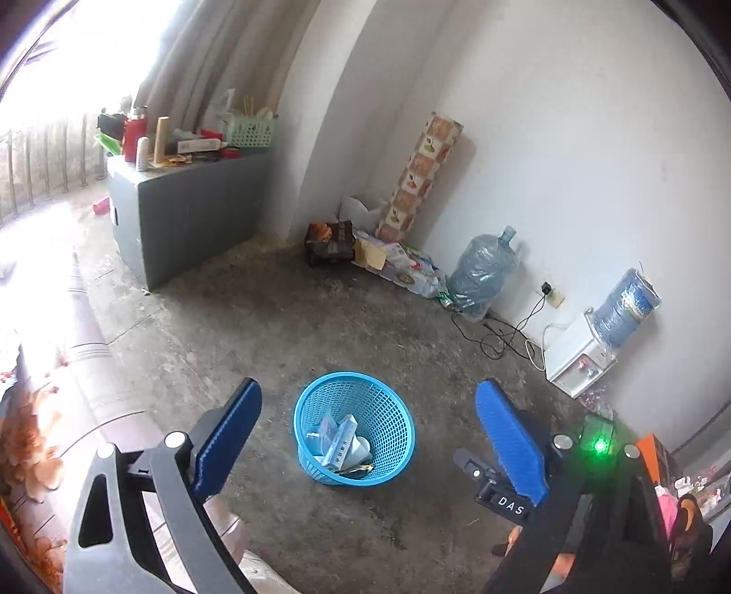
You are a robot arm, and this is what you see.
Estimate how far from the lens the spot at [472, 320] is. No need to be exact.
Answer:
As far as I can tell, the spot at [472, 320] is 1349 mm from the camera.
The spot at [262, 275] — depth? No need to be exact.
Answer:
The photo places the spot at [262, 275] at a depth of 1023 mm.
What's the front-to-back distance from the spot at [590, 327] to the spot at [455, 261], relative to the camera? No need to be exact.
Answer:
Along the optical axis, the spot at [455, 261] is offset behind the spot at [590, 327] by 414 mm.
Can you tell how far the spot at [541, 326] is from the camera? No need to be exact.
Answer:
The z-distance from the camera to the spot at [541, 326] is 1405 mm.
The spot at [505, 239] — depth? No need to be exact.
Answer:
Along the camera's viewing axis, the spot at [505, 239] is 1188 mm out.
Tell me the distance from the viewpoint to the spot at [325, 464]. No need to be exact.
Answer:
The scene depth at the spot at [325, 464] is 535 mm.
